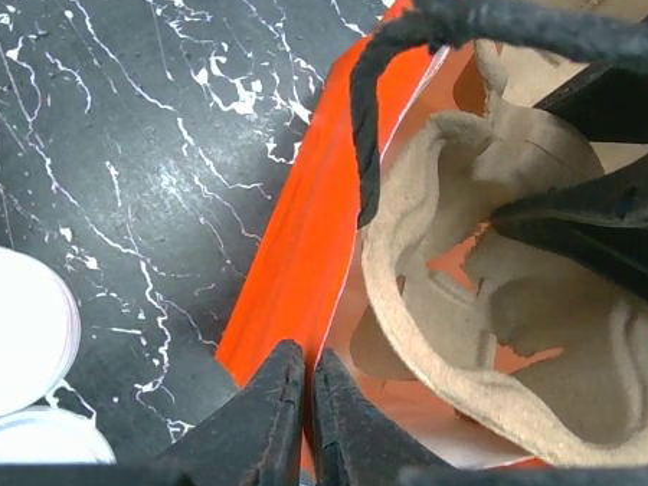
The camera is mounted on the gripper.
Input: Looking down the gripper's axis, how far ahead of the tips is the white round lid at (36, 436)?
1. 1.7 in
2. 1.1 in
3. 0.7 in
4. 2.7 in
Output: 4. 2.7 in
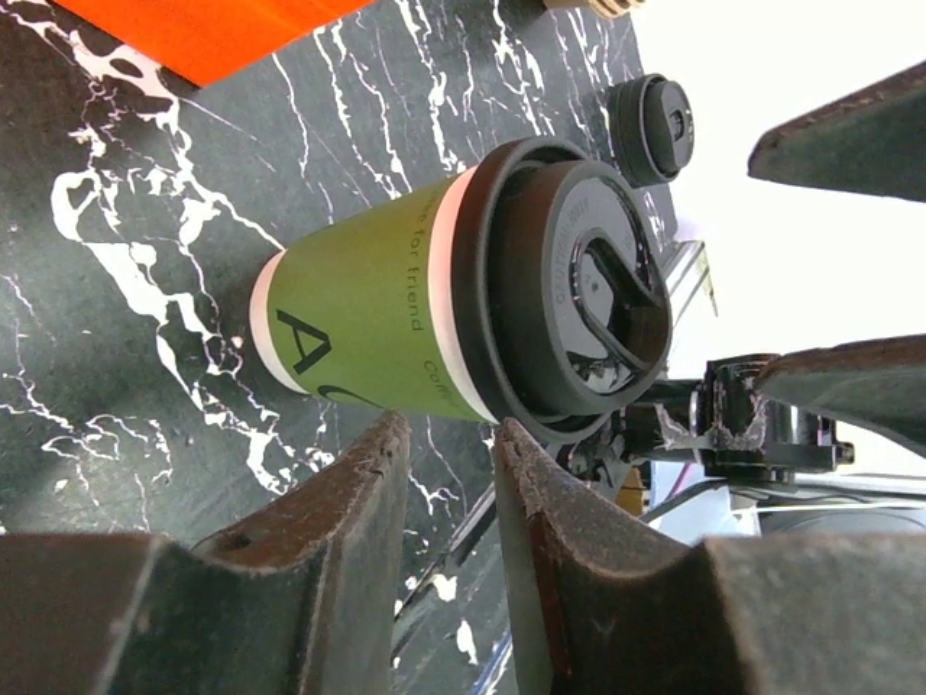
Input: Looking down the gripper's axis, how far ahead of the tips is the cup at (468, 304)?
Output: 1.0 in.
